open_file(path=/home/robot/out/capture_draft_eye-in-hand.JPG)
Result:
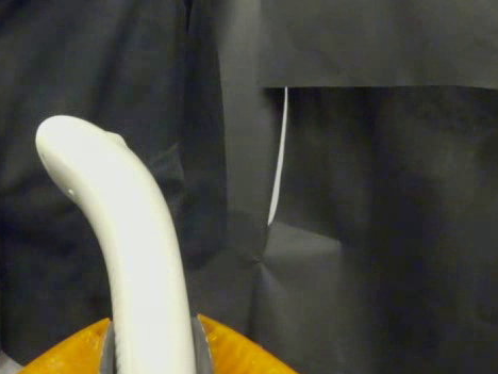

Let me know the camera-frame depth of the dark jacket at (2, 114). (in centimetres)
18.7
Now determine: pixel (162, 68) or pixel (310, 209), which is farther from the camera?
pixel (310, 209)
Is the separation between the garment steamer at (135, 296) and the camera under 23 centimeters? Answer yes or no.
Yes
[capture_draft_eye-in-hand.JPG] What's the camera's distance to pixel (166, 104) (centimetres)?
26.9
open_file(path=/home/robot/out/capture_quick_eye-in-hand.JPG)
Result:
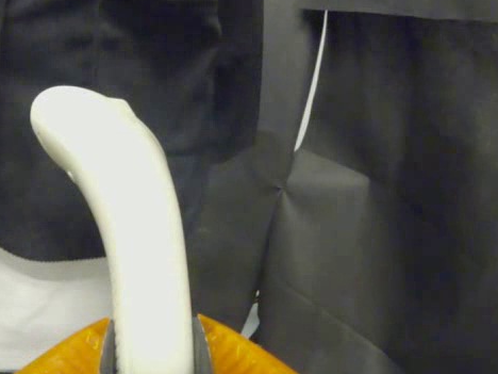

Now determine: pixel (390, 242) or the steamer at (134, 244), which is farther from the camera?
pixel (390, 242)
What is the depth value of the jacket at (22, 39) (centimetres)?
15.3
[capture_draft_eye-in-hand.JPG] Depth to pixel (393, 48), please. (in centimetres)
49.6
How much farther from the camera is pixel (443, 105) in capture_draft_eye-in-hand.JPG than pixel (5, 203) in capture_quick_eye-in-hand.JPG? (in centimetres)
31.8
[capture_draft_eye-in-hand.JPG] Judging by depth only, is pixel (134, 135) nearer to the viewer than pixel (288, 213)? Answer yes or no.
Yes
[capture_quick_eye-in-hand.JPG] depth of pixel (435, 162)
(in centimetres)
55.7
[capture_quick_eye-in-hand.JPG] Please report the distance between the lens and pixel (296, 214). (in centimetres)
88.4
